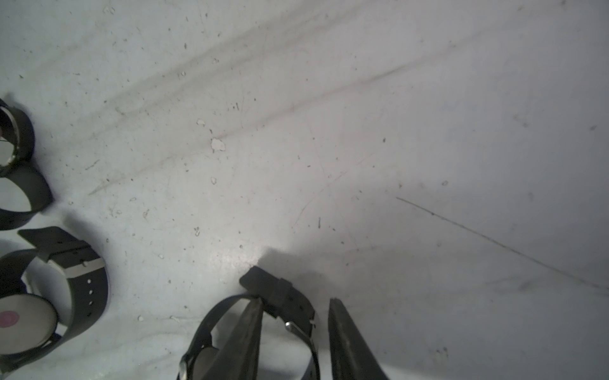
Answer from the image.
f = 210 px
1. What is the separation between the fingertips and the black round-faced watch at [64, 252]?
My estimate: 14.1 cm.
